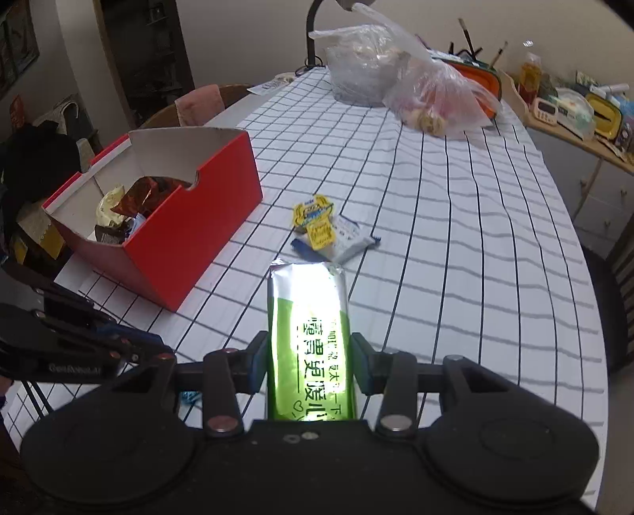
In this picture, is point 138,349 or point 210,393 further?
point 138,349

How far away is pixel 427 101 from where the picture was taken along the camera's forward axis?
1.575ft

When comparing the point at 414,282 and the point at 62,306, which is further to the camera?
the point at 414,282

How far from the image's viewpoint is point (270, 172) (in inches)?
18.08

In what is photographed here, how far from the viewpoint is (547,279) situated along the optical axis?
280mm

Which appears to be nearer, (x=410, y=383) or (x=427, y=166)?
(x=410, y=383)

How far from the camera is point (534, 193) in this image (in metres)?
0.39

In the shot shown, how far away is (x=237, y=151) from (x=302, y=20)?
887mm

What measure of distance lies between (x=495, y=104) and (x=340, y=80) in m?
0.37

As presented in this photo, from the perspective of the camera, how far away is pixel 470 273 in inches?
11.81

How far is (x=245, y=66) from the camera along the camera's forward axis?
983mm

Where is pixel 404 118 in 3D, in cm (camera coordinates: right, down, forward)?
(19.6, -31.7, 54.2)

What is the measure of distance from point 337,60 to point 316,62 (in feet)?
1.12

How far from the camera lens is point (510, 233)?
32.8 cm

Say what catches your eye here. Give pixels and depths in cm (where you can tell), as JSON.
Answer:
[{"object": "red box", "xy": [190, 238], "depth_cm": 29.5}, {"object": "blue-and-white packet", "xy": [348, 240], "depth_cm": 32.4}, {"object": "cluttered side counter", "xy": [575, 114]}, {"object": "yellow cartoon packet", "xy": [312, 218], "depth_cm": 34.4}, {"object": "long green snack packet", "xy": [308, 317], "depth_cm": 14.0}]

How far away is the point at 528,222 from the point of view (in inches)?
13.59

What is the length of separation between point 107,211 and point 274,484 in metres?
0.44

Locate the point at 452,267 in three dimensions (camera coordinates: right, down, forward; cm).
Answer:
(15.9, -0.1, 30.7)
